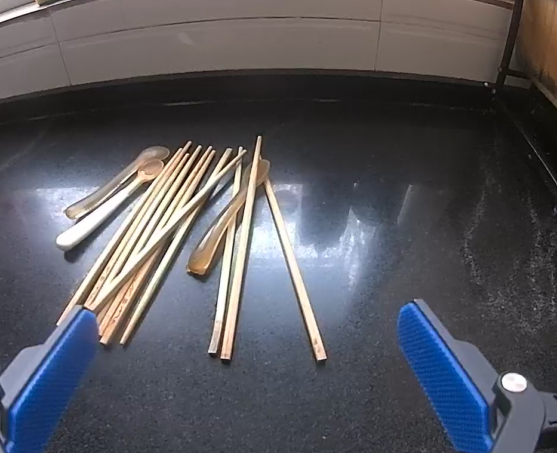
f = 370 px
measured depth of the spot at (43, 100): 17.9 inches
front-most of the spot at (459, 9), the spot at (275, 238): the spot at (275, 238)
depth reading for the spot at (8, 39): 15.0 inches
